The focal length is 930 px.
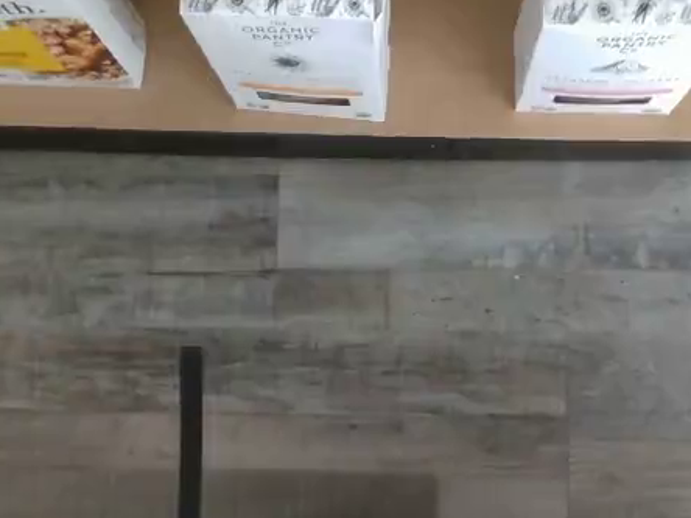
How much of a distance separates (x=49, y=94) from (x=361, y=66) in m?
0.282

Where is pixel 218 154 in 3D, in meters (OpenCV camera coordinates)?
(-0.111, -0.091, 0.829)

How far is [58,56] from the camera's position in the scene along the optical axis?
27.69 inches

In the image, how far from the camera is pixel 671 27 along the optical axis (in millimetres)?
560

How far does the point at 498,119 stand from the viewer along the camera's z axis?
743mm

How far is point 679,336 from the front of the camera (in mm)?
770

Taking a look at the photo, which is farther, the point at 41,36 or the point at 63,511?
the point at 63,511

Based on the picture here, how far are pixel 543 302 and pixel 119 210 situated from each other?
37.5 cm

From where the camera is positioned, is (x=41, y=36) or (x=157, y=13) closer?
(x=41, y=36)

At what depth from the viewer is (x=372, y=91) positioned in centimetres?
68.5

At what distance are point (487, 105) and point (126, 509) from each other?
44.6 centimetres

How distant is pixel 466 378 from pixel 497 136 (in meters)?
0.202

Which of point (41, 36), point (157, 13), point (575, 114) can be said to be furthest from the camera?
point (157, 13)

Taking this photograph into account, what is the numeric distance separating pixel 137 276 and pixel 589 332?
1.273ft

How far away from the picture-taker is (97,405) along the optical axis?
803 mm

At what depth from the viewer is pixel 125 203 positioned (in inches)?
32.71

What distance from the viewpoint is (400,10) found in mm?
764

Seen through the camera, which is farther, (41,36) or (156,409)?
(156,409)

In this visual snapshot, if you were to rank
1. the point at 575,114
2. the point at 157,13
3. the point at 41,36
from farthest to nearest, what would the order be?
the point at 157,13
the point at 575,114
the point at 41,36

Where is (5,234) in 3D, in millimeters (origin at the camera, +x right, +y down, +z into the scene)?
(-295, -21, 835)

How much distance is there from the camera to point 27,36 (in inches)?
26.30

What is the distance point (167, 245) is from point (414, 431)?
267 mm

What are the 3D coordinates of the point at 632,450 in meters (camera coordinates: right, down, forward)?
(0.236, 0.157, 0.758)
